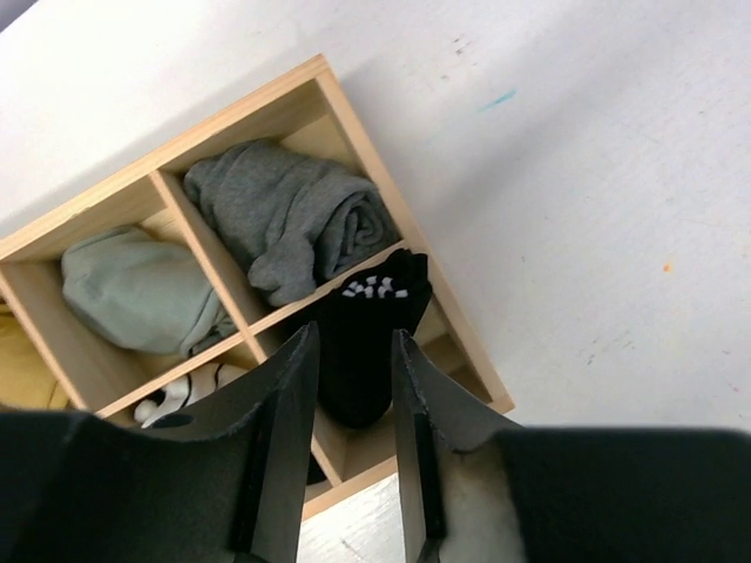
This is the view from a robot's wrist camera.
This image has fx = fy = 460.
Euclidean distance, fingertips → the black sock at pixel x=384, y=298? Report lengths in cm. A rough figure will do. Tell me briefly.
Around 3 cm, I'd say.

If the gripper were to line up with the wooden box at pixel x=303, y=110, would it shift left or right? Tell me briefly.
Left, judging by the image.

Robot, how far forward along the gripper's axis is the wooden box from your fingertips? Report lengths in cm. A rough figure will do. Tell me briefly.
11 cm ahead.

